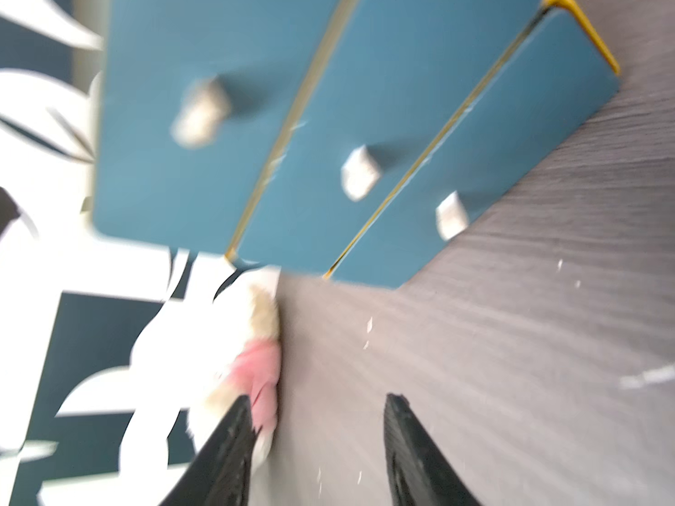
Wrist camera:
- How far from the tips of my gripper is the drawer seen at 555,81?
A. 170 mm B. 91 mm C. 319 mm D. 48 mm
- A
